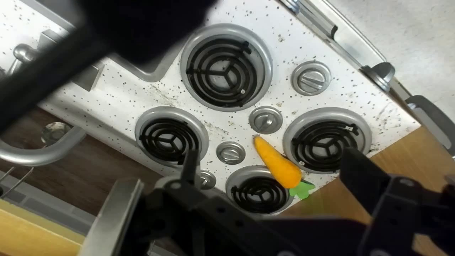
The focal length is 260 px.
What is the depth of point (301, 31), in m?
0.343
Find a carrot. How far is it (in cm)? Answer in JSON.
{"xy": [277, 163], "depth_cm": 44.3}
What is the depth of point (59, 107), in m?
0.461
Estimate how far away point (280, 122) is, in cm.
41.8
